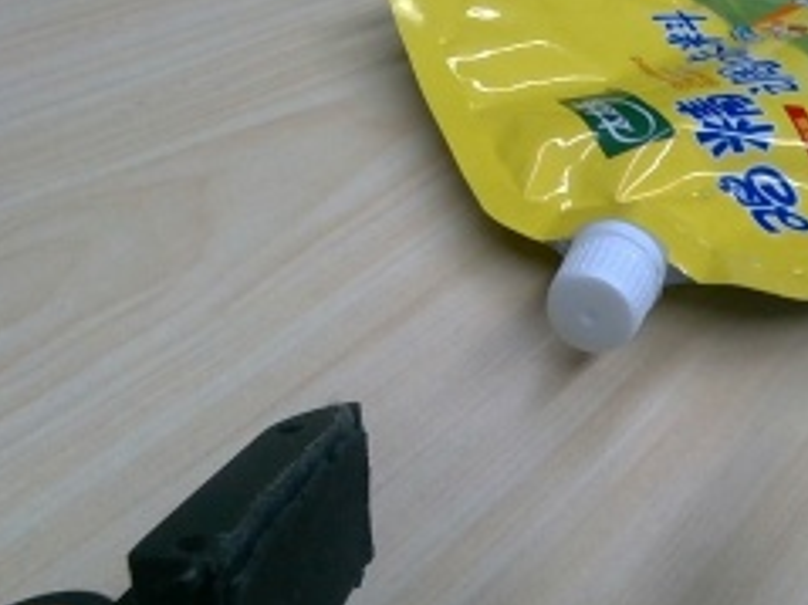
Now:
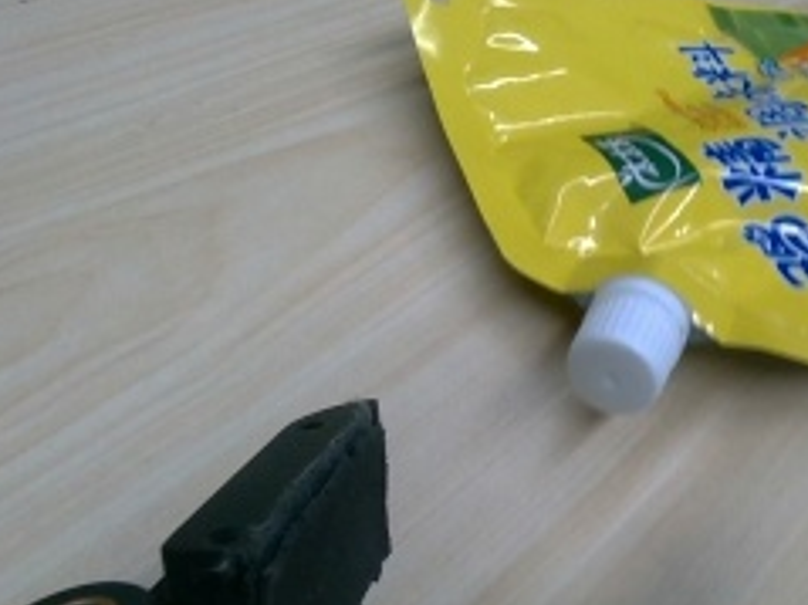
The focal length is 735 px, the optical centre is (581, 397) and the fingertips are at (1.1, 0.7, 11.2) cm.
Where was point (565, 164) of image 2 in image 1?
[543, 126]
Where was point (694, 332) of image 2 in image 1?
[671, 273]
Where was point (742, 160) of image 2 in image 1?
[714, 115]
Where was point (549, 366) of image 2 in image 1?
[533, 317]
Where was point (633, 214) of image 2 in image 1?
[610, 168]
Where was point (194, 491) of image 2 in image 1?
[191, 438]
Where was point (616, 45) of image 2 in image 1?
[592, 16]
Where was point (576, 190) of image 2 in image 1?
[555, 149]
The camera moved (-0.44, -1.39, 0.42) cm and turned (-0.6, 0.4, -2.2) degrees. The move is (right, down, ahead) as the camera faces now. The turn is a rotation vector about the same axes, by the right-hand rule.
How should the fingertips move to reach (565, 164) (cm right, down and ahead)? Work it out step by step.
Match in image 1: (543, 126)
Lens distortion: small
Without the rotation = (543, 126) rotated by (0.6, -0.4, 2.2) degrees = (548, 116)
Shift in y = 116 - 164 = -48 px
Pixels from centre = 116 - 397 = -281 px
Depth = (focal length * move down - pixels from centre * move ahead) / shift = (735 * (-1.39) - (-281) * 0.42) / (-48) = (-1021.65 - (-118.02)) / (-48) = -903.63 / (-48) = 18.8 cm
Right of the camera = (x - centre x) * depth / focal length = (565 - 581) * 18.8 / 735 = -0.4 cm
Down from the camera = (y - centre y) * depth / focal length = (164 - 397) * 18.8 / 735 = -6.0 cm
From the fingertips = (right, down, depth) - fingertips = (-0.4, -6.0, 18.8) - (1.1, 0.7, 11.2) = (-1.5, -6.7, 7.6) cm
If I closed now, would that point be between the fingertips? no
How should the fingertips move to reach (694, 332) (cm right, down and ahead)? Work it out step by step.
Match in image 1: (671, 273)
Lens distortion: small
Without the rotation = (671, 273) rotated by (0.6, -0.4, 2.2) degrees = (671, 269)
Shift in y = 269 - 332 = -63 px
Pixels from centre = 269 - 397 = -128 px
Depth = (focal length * move down - pixels from centre * move ahead) / shift = (735 * (-1.39) - (-128) * 0.42) / (-63) = (-1021.65 - (-53.76)) / (-63) = -967.89 / (-63) = 15.4 cm
Right of the camera = (x - centre x) * depth / focal length = (694 - 581) * 15.4 / 735 = 2.4 cm
Down from the camera = (y - centre y) * depth / focal length = (332 - 397) * 15.4 / 735 = -1.4 cm
From the fingertips = (right, down, depth) - fingertips = (2.4, -1.4, 15.4) - (1.1, 0.7, 11.2) = (1.3, -2.1, 4.2) cm
If I closed now, would that point be between the fingertips? no
